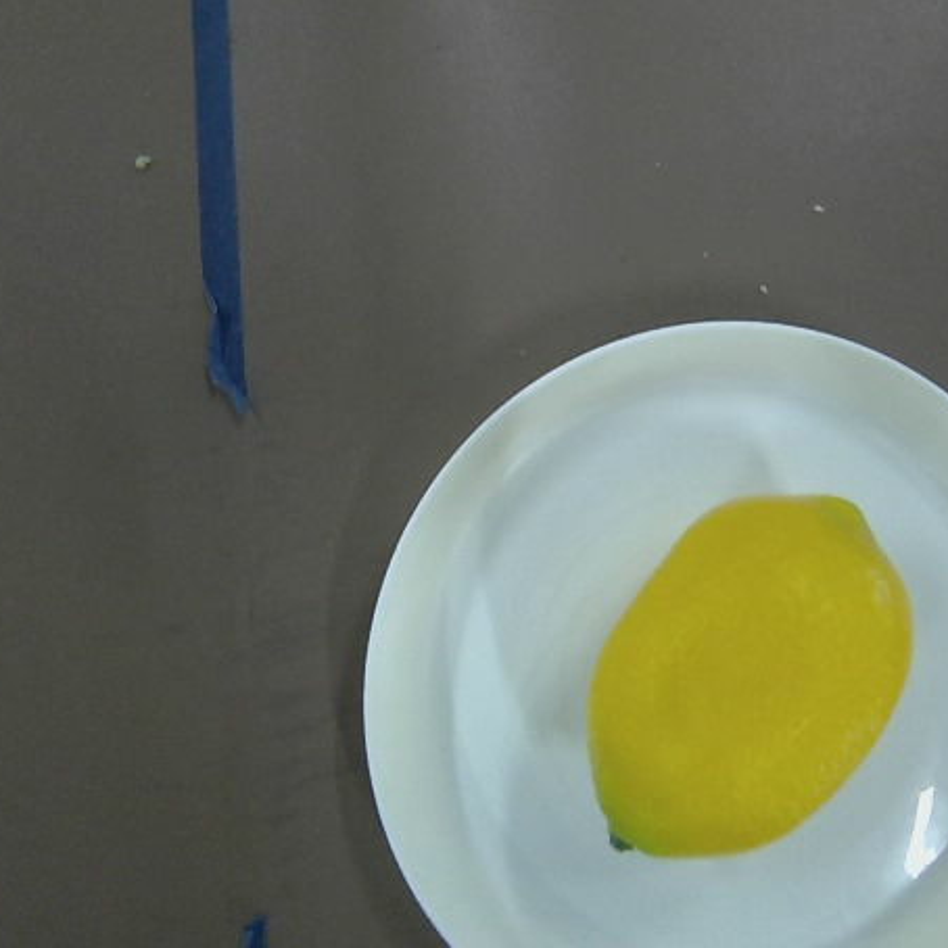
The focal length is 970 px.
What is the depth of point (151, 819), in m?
0.25
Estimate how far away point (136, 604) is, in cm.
25.3
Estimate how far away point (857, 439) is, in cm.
25.8
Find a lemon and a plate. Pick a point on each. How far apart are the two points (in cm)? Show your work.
Lemon: pixel (750, 677), depth ≈ 20.6 cm
Plate: pixel (541, 529), depth ≈ 25.4 cm
Difference across the image ≈ 5.5 cm
Depth difference = 25.4 - 20.6 = 4.8 cm
Total distance = √(difference across the image² + depth difference²) = √(5.5² + 4.8²) = 7.3 cm
